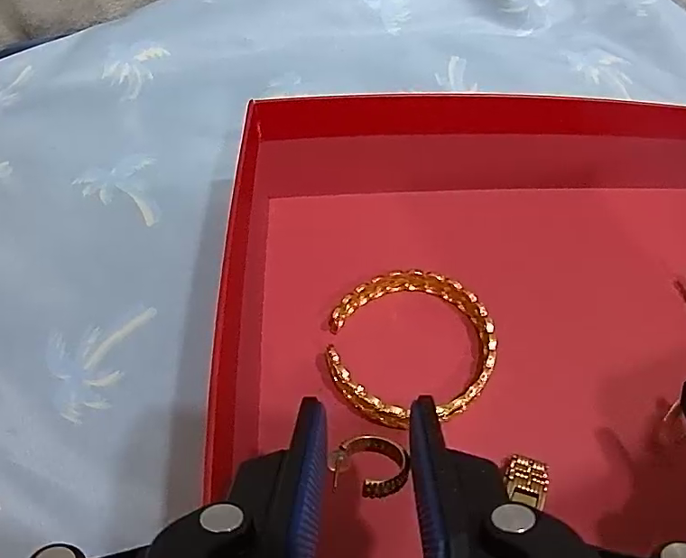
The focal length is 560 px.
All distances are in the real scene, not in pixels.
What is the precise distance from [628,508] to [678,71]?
0.247m

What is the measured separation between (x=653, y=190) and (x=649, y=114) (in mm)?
44

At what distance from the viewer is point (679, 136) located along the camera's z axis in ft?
0.708

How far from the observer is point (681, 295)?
197 millimetres

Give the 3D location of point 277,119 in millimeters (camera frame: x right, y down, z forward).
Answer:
(-25, -61, 207)

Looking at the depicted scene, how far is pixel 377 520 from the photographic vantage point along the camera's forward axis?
14.7 cm

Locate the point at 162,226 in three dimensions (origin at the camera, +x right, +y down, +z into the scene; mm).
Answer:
(-75, -22, 223)

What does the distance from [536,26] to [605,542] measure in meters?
0.277

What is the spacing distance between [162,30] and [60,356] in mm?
208

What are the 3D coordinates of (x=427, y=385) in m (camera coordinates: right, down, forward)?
(0.027, 0.035, 0.175)

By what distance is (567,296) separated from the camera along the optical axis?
197 millimetres

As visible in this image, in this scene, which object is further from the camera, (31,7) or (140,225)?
(31,7)

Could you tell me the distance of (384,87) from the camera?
0.875ft

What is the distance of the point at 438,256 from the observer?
0.211 metres

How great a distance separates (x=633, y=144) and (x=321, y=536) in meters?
0.204

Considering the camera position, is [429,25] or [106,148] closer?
[106,148]

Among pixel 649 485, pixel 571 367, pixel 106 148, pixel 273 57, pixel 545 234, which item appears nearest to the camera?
pixel 649 485

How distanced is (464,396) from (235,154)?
0.499 feet

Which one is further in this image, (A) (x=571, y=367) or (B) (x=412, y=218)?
(B) (x=412, y=218)

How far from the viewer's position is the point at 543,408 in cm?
16.9

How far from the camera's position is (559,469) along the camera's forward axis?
0.155 metres

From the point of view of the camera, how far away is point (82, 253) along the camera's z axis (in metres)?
0.212

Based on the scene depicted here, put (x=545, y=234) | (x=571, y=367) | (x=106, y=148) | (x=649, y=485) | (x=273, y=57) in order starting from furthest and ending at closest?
(x=273, y=57) → (x=106, y=148) → (x=545, y=234) → (x=571, y=367) → (x=649, y=485)
